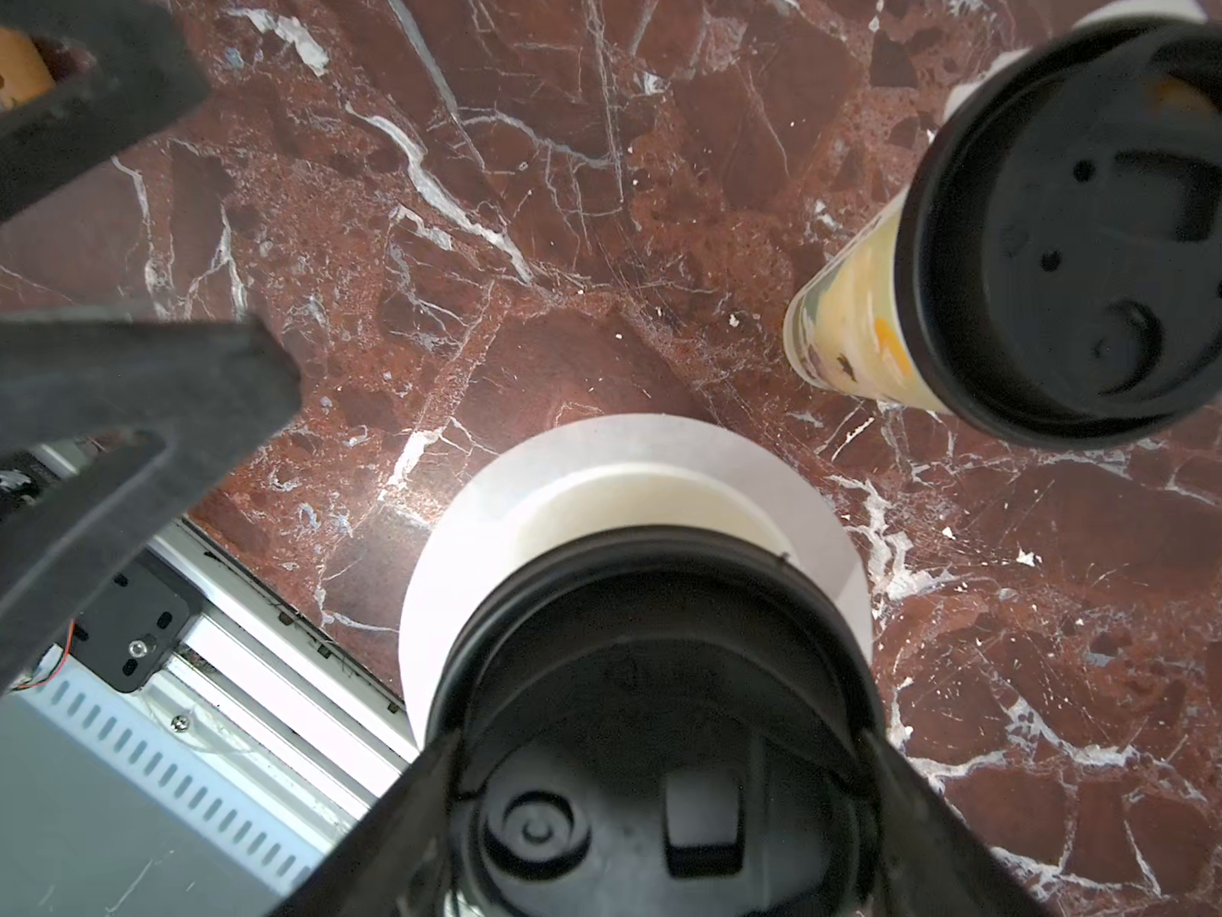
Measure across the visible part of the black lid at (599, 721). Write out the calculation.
Physical size ≈ 8.3 cm
Edges: (429, 721), (880, 721)
Size in pixels = 880 − 429 = 451 px
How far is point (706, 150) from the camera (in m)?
0.28
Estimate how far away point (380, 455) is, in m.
0.30
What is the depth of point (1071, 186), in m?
0.11
